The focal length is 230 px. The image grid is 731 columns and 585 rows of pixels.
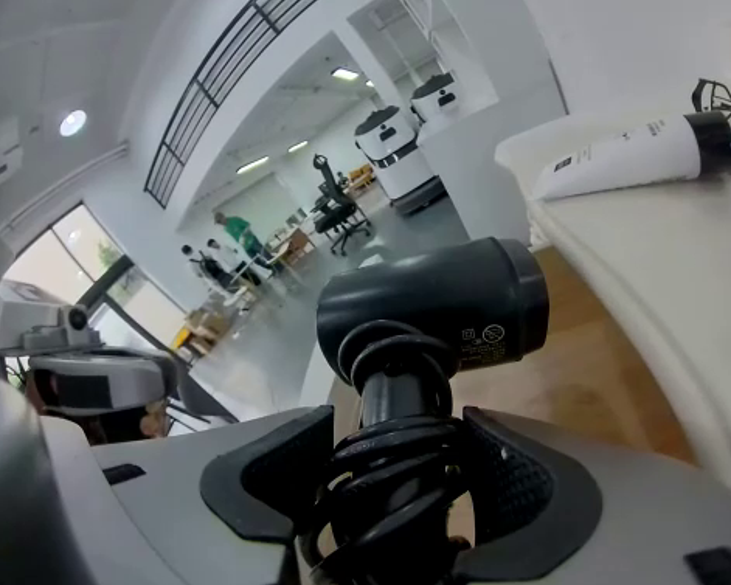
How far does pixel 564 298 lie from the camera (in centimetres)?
17.9

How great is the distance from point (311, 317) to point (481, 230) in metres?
1.689

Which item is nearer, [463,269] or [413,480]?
[413,480]

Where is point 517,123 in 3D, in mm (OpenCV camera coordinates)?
(549, -640, 652)

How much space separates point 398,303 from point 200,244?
18.673ft

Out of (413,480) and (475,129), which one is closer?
(413,480)

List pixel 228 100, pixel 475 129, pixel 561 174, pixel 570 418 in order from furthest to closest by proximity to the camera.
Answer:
pixel 228 100 > pixel 475 129 > pixel 570 418 > pixel 561 174

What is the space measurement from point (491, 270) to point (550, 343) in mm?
147

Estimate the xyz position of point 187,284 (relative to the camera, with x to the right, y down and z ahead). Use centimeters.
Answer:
(-380.0, -16.9, 442.9)

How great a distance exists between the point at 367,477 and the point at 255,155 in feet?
17.592

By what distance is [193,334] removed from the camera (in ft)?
12.788

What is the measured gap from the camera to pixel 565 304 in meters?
0.180

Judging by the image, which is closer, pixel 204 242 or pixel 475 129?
pixel 475 129

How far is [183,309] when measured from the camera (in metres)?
4.393

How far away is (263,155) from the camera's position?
429.9 centimetres

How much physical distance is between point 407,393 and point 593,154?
0.541 ft

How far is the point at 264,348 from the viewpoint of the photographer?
239.4 centimetres

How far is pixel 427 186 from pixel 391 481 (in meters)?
2.358

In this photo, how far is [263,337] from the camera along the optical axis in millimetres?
2643

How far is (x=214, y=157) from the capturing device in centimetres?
324.8

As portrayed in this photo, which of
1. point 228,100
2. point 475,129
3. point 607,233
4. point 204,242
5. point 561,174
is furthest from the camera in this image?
point 204,242

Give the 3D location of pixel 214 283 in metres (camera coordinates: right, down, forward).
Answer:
(-2.581, -0.161, 3.716)

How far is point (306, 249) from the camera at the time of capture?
4096 mm
